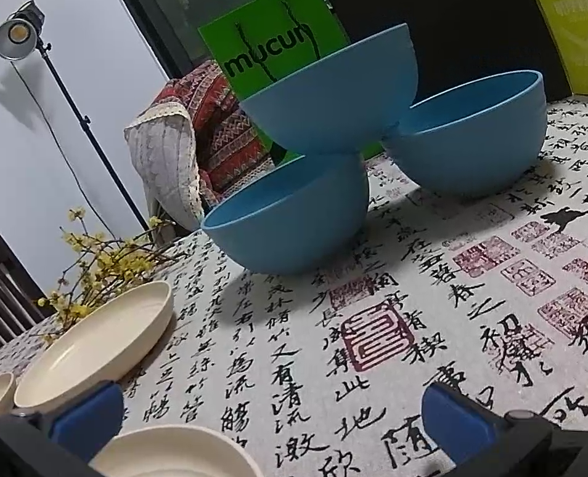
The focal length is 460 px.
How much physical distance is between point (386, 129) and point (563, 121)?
0.230 m

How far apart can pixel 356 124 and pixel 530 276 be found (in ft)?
0.539

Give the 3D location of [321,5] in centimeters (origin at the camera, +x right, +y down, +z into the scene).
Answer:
(4.1, -32.9, 58.6)

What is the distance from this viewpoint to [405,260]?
32.3 cm

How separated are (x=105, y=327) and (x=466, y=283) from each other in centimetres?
41.2

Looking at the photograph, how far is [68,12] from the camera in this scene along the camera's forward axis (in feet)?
5.834

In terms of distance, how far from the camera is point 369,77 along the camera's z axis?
30.4 centimetres

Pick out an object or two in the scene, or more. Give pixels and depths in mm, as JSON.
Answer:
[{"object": "bowls", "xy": [334, 100], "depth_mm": 311}]

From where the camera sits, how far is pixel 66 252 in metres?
1.679

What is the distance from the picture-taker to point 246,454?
0.169 metres

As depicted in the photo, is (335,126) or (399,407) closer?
(399,407)

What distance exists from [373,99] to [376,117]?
0.016m

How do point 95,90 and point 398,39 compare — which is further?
point 95,90

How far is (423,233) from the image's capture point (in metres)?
0.348

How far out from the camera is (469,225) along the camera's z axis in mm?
321

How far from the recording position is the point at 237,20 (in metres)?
0.591

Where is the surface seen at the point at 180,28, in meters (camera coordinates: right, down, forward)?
(-0.533, -1.030, 2.008)

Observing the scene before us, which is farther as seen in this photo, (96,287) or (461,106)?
(96,287)
